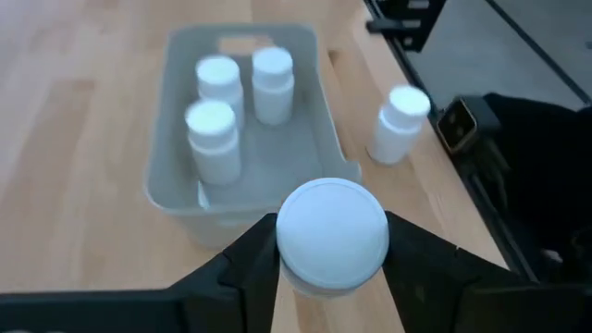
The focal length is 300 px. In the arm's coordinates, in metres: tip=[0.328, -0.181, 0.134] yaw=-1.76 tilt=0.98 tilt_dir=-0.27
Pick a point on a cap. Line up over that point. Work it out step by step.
Cap: at (331, 226)
Going straight down, the gripper lands at: (326, 221)
Gap right in the image ≈ -0.001 m
Gap up in the image ≈ -0.008 m
Image right, in the arm's axes = (cos(yaw), sin(yaw)) = (cos(-1.76), sin(-1.76)) = (-0.188, -0.982)
Image up, in the arm's axes = (-sin(yaw), cos(yaw)) = (0.982, -0.188)
Move = gap right × image right + gap up × image up = -0.001 × (-0.188, -0.982) + (-0.008) × (0.982, -0.188) = (-0.008, 0.002) m
Target = tip + move = (0.328, -0.181) + (-0.008, 0.002) = (0.320, -0.179) m
Length of the move = √((-0.008)² + 0.002²) = 0.008 m
Lined up already (within 0.02 m)? 0.008 < 0.02, so yes
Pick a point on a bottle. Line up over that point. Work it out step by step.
Bottle: at (405, 107)
Going straight down, the gripper lands at: (326, 221)
Gap right in the image ≈ 0.086 m
Gap up in the image ≈ 0.140 m
Image right, in the arm's axes = (cos(yaw), sin(yaw)) = (cos(-1.76), sin(-1.76)) = (-0.188, -0.982)
Image up, in the arm's axes = (-sin(yaw), cos(yaw)) = (0.982, -0.188)
Move = gap right × image right + gap up × image up = 0.086 × (-0.188, -0.982) + 0.140 × (0.982, -0.188) = (0.121, -0.111) m
Target = tip + move = (0.328, -0.181) + (0.121, -0.111) = (0.449, -0.292) m
Length of the move = √(0.121² + (-0.111)²) = 0.164 m
Lined up already (within 0.02 m)? 0.164 ≥ 0.02, so no
